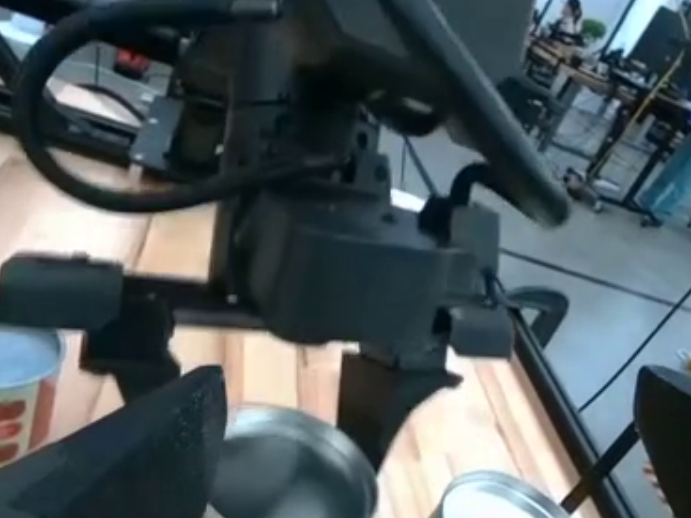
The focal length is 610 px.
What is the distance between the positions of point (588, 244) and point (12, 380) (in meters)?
3.856

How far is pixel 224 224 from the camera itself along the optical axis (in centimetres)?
21.1

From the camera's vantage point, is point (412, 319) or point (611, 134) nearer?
point (412, 319)

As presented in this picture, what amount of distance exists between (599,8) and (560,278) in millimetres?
2652

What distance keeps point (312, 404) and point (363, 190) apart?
0.952ft

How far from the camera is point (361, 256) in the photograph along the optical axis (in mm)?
166

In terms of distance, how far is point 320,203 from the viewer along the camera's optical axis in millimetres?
188

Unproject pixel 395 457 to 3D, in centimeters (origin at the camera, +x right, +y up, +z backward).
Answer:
(3.7, -14.8, -44.6)

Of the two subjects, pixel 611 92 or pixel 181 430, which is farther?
pixel 611 92

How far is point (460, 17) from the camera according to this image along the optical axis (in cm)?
15.8

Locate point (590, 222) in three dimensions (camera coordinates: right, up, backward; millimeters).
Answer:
(1730, 258, -4192)

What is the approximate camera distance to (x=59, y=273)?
0.605 ft

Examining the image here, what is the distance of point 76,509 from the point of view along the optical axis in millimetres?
63

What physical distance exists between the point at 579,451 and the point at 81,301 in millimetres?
464

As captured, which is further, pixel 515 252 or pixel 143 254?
pixel 515 252

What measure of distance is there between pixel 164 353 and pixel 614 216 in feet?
16.015

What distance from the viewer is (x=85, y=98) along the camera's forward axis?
2.487 ft

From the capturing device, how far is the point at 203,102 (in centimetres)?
64.0

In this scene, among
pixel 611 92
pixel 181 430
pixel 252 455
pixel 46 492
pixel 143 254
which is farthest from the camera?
pixel 611 92

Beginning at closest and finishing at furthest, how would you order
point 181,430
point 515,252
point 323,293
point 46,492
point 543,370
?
1. point 46,492
2. point 181,430
3. point 323,293
4. point 543,370
5. point 515,252

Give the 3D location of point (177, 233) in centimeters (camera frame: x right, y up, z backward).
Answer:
(-16.2, 2.4, -59.9)

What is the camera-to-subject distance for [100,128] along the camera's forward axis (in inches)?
27.13

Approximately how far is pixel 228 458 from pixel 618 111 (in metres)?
4.700
